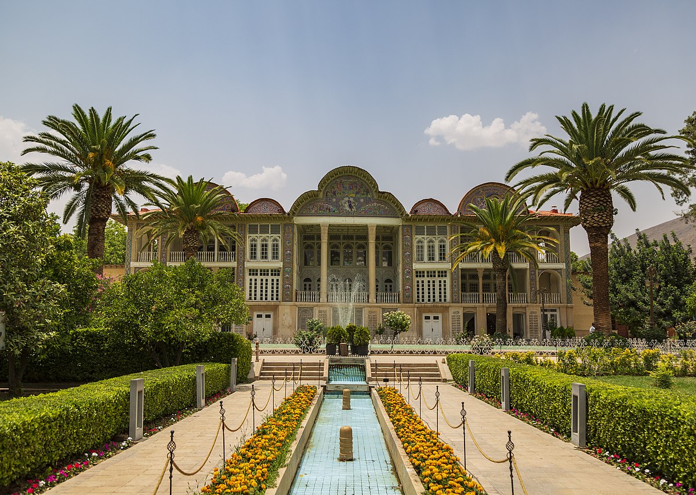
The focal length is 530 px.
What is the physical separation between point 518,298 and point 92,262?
2687 centimetres

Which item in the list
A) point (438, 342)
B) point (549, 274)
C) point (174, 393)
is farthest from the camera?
point (549, 274)

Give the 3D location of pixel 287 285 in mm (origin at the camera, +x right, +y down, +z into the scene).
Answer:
(-3880, 2474, 34438)

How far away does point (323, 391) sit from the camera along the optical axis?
18.7 meters

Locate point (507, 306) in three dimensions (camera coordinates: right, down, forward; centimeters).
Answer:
(979, 364, 3275)

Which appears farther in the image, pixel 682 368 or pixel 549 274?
pixel 549 274

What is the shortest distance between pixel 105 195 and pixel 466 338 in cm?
1994

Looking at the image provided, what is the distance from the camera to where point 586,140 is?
2270 cm

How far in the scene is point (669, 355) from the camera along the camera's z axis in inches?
704

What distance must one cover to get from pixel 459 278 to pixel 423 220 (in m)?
4.44

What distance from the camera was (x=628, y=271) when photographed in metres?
32.5

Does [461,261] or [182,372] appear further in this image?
[461,261]

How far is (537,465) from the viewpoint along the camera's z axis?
8648 millimetres

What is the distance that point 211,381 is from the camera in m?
16.0

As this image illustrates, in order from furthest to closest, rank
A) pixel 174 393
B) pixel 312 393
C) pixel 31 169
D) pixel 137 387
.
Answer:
pixel 31 169 > pixel 312 393 > pixel 174 393 > pixel 137 387

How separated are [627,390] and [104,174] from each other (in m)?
18.9

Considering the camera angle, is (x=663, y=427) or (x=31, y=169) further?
(x=31, y=169)

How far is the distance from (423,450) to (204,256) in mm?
29393

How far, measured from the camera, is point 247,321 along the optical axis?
20.4 meters

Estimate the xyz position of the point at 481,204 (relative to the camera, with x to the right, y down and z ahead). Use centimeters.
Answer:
(872, -281, 3491)

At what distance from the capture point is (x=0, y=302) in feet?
39.4

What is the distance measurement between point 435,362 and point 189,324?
10755 millimetres

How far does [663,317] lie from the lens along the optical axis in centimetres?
3064
